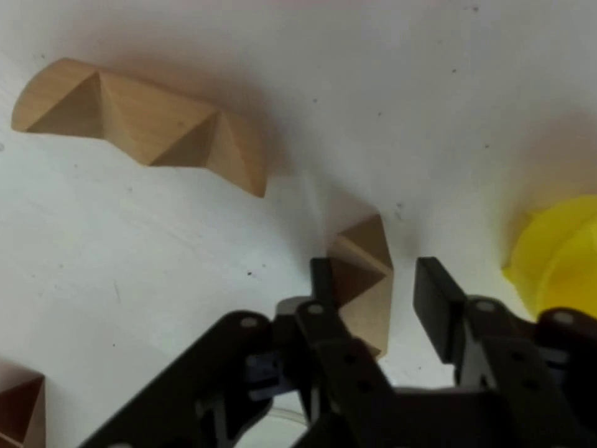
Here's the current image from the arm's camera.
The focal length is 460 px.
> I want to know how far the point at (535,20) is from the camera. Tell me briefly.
Somewhere near 6.0 in.
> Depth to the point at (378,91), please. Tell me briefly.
Around 6.1 in.
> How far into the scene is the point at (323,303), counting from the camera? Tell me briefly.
Its depth is about 5.1 in.
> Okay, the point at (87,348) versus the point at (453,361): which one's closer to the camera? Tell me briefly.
The point at (453,361) is closer.
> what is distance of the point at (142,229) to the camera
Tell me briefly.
That's 6.4 in.
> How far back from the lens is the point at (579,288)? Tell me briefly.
About 7.1 in from the camera.
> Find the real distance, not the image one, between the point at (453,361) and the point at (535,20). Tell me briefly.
Around 4.5 in.
